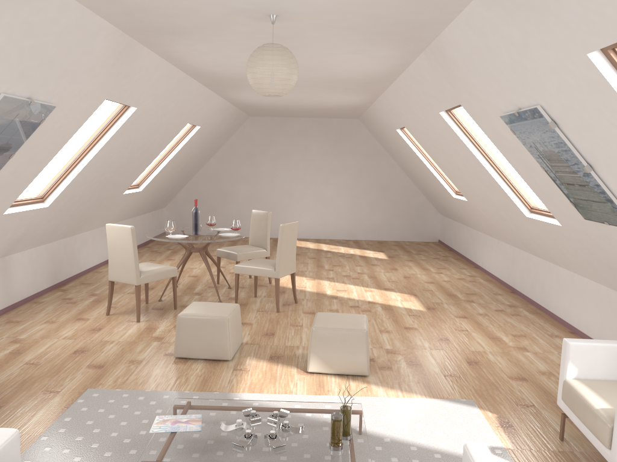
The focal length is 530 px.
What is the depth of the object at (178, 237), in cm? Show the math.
Endpoints: (165, 236), (187, 236)
Physical size ≈ 26.0 cm
Apparent size = 187 − 165 = 22 px
Distance from the camera = focal length × physical size / apparent size = 530 × 26.0 / 22 = 626.4 cm
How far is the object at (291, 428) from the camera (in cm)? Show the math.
Endpoints: (280, 424), (303, 431)
Physical size ≈ 13.4 cm
Apparent size = √((303 − 280)² + (431 − 424)²) = 24 px
Distance from the camera = focal length × physical size / apparent size = 530 × 13.4 / 24 = 295.9 cm
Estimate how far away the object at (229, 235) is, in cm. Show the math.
Endpoints: (218, 235), (240, 235)
Physical size ≈ 27.1 cm
Apparent size = 240 − 218 = 22 px
Distance from the camera = focal length × physical size / apparent size = 530 × 27.1 / 22 = 652.9 cm
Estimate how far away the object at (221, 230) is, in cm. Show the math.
Endpoints: (211, 230), (231, 229)
Physical size ≈ 25.8 cm
Apparent size = √((231 − 211)² + (230 − 229)²) = 20 px
Distance from the camera = focal length × physical size / apparent size = 530 × 25.8 / 20 = 683.7 cm
